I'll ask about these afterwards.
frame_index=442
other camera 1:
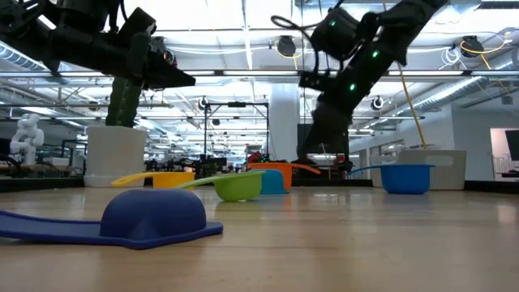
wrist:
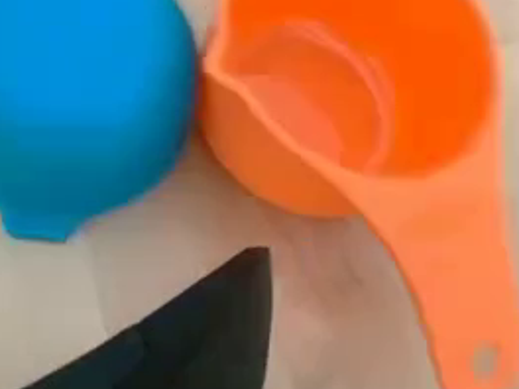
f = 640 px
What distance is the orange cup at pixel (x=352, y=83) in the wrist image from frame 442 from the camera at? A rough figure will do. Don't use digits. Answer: Twenty-two centimetres
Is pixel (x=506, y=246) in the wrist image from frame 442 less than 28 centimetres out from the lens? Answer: Yep
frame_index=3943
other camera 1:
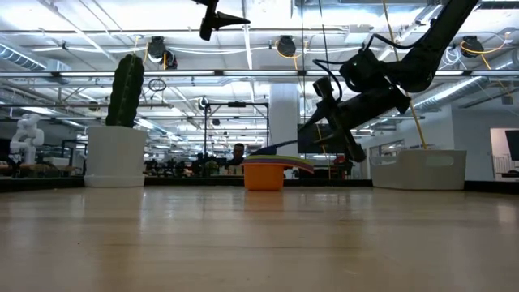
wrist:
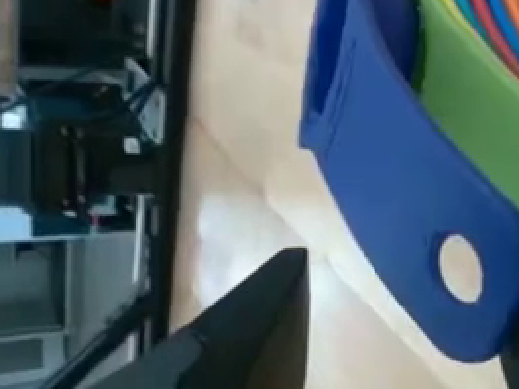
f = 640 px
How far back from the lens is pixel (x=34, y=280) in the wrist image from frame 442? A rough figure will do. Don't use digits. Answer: Eighteen centimetres
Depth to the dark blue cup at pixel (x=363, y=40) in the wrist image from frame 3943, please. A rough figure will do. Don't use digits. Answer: Twelve centimetres
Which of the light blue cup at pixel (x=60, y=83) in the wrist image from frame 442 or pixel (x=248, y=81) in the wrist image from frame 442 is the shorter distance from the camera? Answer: The light blue cup at pixel (x=60, y=83) in the wrist image from frame 442
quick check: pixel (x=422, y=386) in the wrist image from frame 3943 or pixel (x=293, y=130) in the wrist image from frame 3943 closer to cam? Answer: Pixel (x=422, y=386) in the wrist image from frame 3943
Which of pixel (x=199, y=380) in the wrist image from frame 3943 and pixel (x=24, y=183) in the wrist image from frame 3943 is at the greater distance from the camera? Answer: Pixel (x=24, y=183) in the wrist image from frame 3943
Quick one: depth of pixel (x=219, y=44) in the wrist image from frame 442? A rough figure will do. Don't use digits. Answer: Sixteen centimetres
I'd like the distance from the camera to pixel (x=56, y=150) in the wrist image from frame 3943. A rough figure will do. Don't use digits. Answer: Fifty-nine centimetres
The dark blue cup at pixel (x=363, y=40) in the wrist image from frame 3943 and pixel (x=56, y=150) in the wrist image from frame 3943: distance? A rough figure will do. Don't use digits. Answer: Fifty-one centimetres
